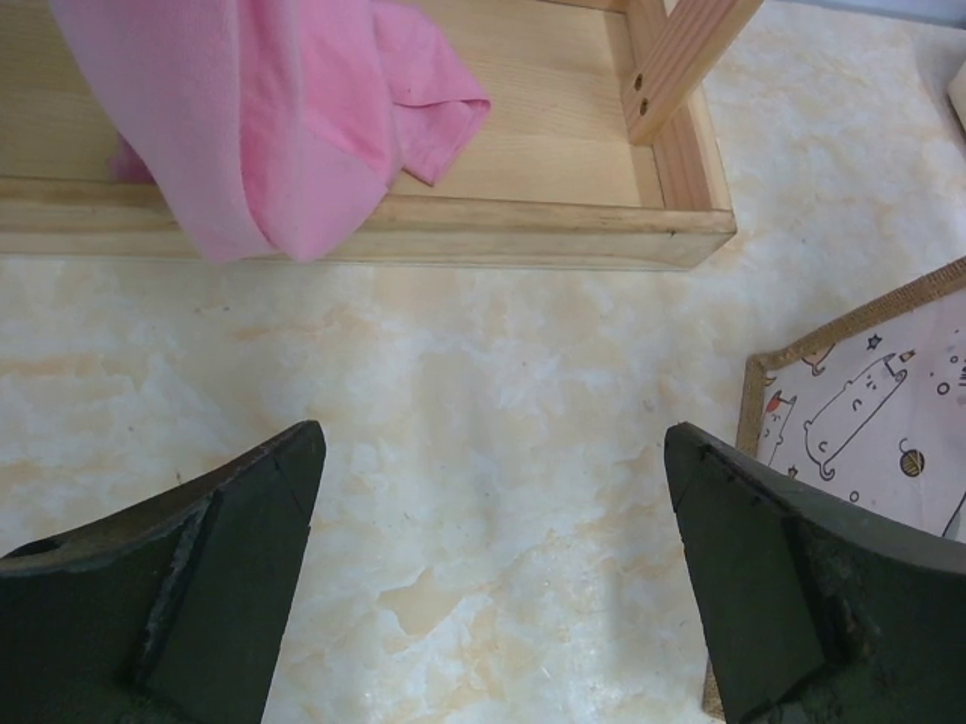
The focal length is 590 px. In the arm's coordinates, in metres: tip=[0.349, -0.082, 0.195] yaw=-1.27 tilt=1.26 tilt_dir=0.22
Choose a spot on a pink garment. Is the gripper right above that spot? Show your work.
Pink garment: pixel (273, 116)
Spot straight below the gripper: (417, 521)
Gap right in the picture ≈ -0.065 m
Gap up in the picture ≈ 0.091 m
Picture right, in the arm's axes = (cos(yaw), sin(yaw)) = (cos(-1.27), sin(-1.27)) = (0.296, -0.955)
Picture up, in the arm's axes = (-sin(yaw), cos(yaw)) = (0.955, 0.296)
Move = gap right · picture right + gap up · picture up = -0.065 · (0.296, -0.955) + 0.091 · (0.955, 0.296) = (0.068, 0.089) m
New position = tip + move = (0.349, -0.082) + (0.068, 0.089) = (0.417, 0.007) m
Distance to move = √(0.068² + 0.089²) = 0.112 m
Lined up (within 0.02 m)? 0.112 ≥ 0.02, so no
